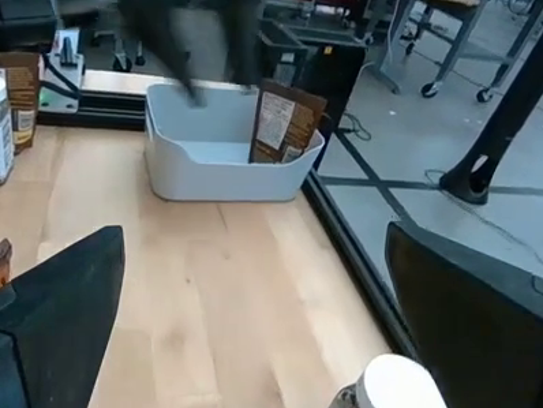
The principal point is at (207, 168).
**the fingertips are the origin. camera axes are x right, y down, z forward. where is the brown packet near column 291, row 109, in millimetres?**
(82, -85, 397)

